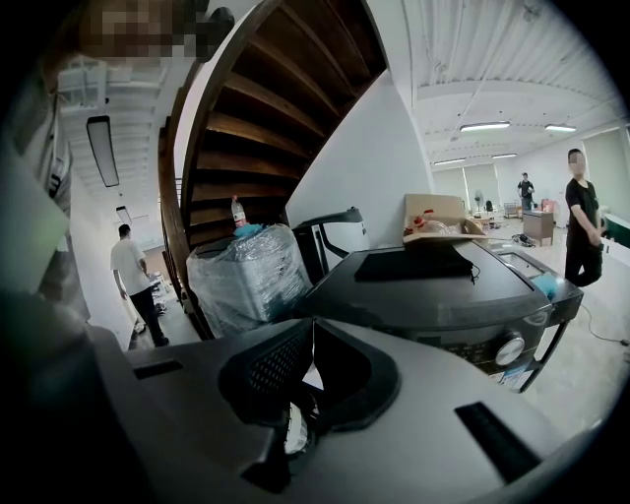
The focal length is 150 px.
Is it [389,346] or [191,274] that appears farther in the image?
[191,274]

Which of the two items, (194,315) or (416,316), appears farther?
(194,315)

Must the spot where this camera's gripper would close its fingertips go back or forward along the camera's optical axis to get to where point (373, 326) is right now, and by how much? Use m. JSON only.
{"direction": "forward", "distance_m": 0.147}

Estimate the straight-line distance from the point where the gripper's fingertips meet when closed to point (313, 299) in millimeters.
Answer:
315

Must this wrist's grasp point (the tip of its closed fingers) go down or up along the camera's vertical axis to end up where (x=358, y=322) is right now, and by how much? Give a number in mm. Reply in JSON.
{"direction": "down", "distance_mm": 96}

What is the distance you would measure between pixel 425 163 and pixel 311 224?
1282 millimetres

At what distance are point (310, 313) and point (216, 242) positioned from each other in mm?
624

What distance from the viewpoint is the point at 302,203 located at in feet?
6.064

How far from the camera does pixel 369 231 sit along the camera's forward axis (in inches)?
62.28

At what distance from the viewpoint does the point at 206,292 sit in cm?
65.3

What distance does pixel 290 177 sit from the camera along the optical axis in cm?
160.9

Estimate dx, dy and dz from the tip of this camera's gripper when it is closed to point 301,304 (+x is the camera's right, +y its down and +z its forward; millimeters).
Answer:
(-30, 104, 290)

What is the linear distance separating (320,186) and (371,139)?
2.474 ft

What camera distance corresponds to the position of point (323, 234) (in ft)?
4.008

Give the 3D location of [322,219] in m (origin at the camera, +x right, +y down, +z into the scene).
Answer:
(0.063, -0.248, 1.253)

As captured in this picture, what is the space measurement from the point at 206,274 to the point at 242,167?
935 millimetres

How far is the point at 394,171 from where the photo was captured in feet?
4.202

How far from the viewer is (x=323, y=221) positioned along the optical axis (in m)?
1.223

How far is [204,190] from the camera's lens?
1.033 m

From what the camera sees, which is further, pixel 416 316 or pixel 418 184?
pixel 418 184

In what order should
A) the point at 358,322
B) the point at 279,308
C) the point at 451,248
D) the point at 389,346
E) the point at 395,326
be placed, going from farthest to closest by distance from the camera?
1. the point at 279,308
2. the point at 451,248
3. the point at 358,322
4. the point at 395,326
5. the point at 389,346

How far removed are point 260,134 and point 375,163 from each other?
1100 millimetres

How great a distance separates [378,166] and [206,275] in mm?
1658

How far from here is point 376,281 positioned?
41.6 centimetres

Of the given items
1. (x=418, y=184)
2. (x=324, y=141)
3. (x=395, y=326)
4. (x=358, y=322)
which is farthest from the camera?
(x=324, y=141)

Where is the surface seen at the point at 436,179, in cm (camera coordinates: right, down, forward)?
(452.3, -255.0, 435.3)

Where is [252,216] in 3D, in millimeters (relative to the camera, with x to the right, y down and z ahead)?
(-746, -383, 1684)
